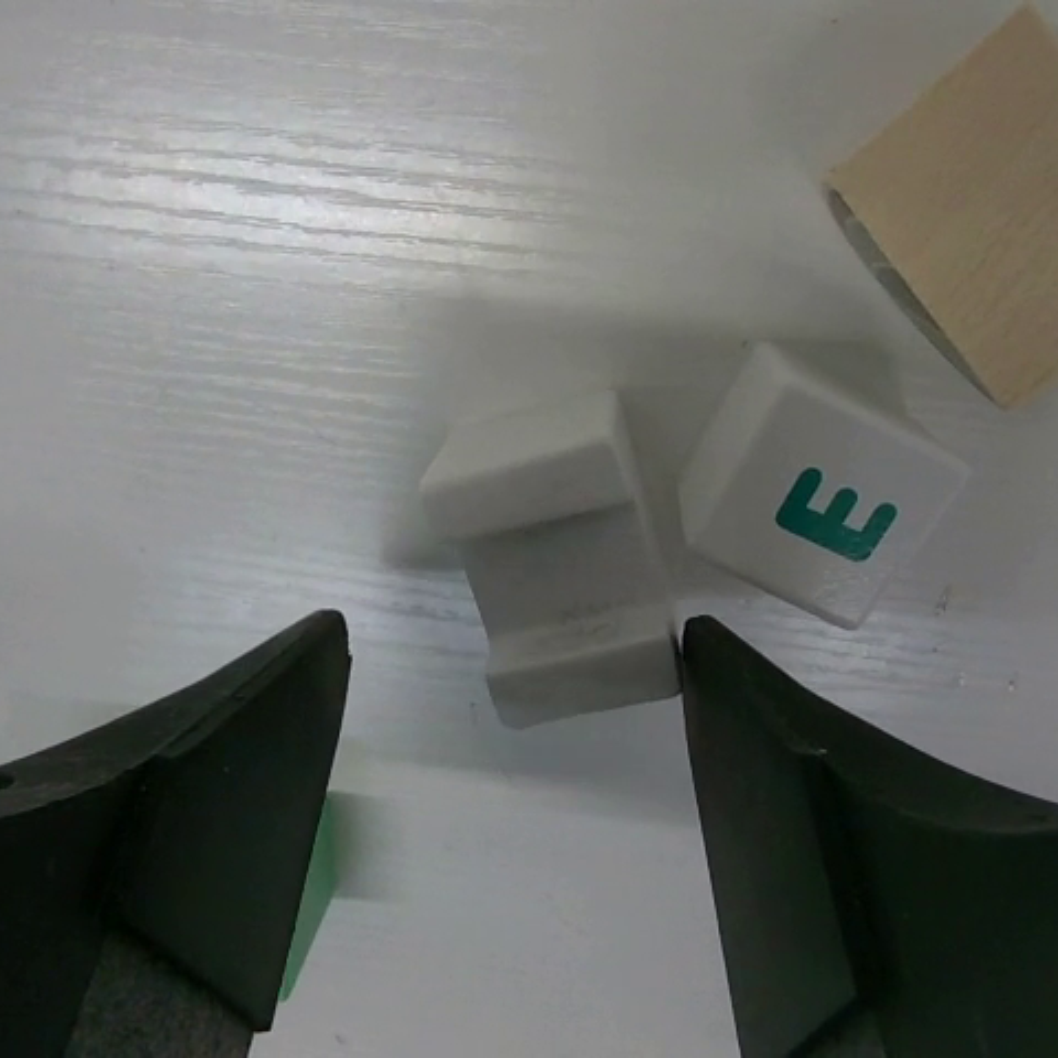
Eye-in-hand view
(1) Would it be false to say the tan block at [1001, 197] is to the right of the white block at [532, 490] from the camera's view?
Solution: No.
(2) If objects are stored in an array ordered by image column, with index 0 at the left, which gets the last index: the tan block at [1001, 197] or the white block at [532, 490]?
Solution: The tan block.
